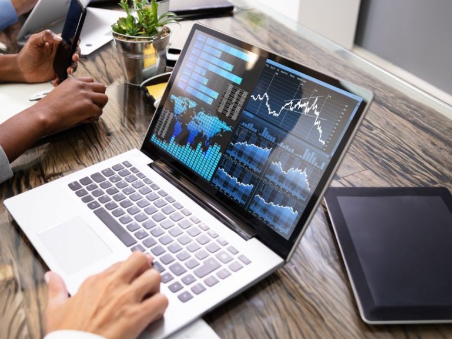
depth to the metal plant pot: 1152 millimetres.
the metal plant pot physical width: 90 millimetres.
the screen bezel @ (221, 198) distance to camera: 865 millimetres.
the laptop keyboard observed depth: 840 millimetres.
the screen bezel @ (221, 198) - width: 322 millimetres.
